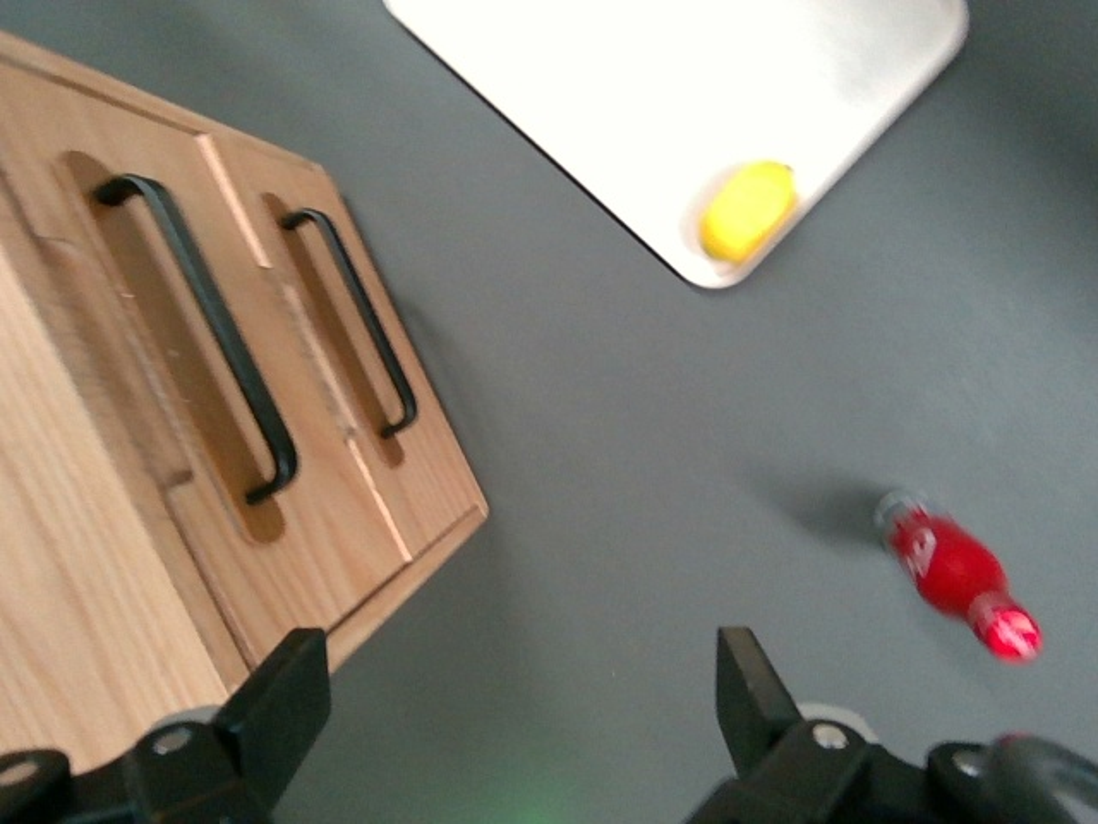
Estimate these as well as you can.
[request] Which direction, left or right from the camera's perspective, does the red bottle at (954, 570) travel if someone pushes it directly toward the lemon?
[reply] left
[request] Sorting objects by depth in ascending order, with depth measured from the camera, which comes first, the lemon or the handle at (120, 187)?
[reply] the handle
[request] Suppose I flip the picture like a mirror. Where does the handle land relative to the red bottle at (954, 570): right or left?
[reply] right
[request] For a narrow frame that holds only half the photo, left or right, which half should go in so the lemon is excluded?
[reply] left
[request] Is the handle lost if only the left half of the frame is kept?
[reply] no
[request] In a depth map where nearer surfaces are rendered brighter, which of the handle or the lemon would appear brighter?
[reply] the handle
